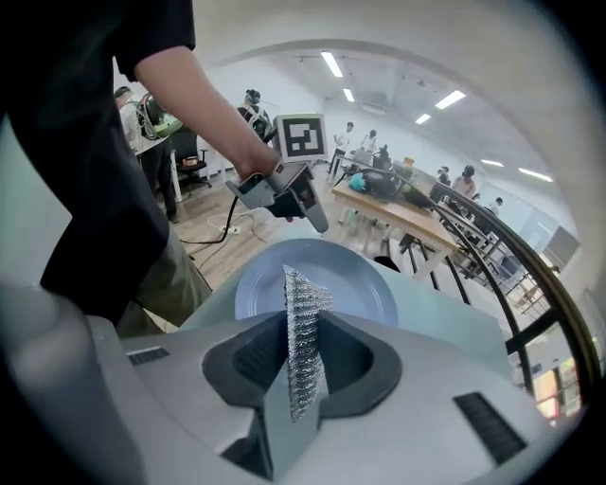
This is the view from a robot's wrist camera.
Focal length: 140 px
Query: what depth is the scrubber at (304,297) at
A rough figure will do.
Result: 10 cm.
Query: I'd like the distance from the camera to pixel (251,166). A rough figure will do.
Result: 19 cm.
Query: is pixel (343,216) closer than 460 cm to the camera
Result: Yep.
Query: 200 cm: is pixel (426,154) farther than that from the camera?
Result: Yep.
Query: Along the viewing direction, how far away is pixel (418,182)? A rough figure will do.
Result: 106 cm.
